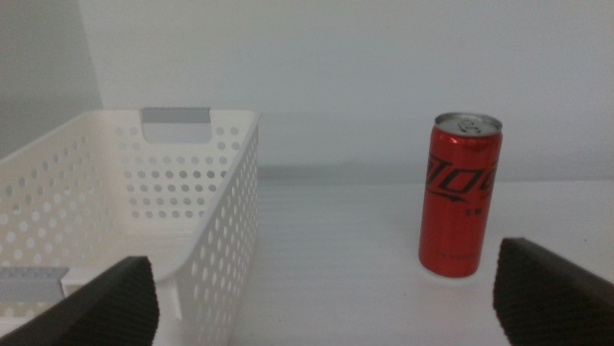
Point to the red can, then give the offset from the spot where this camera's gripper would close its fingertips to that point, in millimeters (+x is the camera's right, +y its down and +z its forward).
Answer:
(460, 197), offset (120, -10, 242)

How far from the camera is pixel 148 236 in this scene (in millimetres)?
477

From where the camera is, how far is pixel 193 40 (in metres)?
0.54

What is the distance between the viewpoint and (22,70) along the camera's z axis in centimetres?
55.4

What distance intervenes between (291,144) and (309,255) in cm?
19.9

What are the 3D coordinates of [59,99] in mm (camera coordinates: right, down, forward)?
(-332, -100, 574)

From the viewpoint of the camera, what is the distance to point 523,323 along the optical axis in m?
0.11

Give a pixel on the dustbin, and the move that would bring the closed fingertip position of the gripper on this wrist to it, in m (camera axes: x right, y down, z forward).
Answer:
(144, 192), offset (-0.182, -0.010, 0.345)

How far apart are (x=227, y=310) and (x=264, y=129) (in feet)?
1.05

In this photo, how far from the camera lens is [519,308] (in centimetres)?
10.7

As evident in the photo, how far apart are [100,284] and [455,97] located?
55.8cm

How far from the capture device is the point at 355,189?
598 millimetres

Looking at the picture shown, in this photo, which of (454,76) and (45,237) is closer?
(45,237)

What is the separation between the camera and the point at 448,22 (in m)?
0.54

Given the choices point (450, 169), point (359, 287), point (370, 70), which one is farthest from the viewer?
point (370, 70)

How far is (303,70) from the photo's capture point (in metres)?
0.56

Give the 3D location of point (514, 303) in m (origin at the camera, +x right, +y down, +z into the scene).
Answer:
(0.051, 0.032, 0.109)

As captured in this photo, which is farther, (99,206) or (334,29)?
(334,29)
